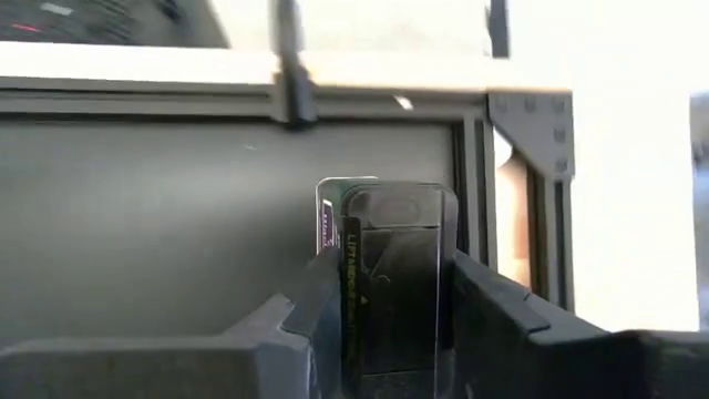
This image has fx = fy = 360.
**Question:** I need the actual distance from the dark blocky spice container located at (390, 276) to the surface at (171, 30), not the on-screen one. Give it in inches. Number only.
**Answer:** 8.8

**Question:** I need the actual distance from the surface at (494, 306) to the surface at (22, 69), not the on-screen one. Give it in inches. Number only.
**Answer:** 10.5

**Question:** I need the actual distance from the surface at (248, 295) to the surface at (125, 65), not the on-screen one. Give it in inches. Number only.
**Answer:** 6.1

